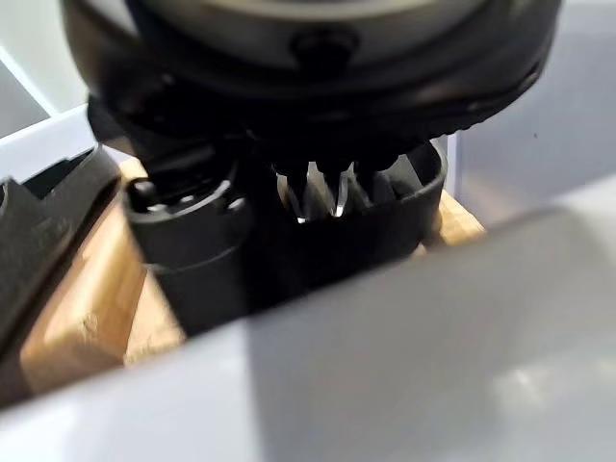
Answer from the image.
What depth would a depth sensor at the camera report for the surface at (212, 206) (m)? A rough figure will do. Answer in a sentence. It's 0.07m away.
Need depth of the surface at (11, 387) from the camera. (Unit: m) A rough figure will do. Tell me briefly. 0.13m, roughly.
Are the camera and the surface at (564, 215) more than 0.03m apart? Write 1 for yes and 0 for no. 1
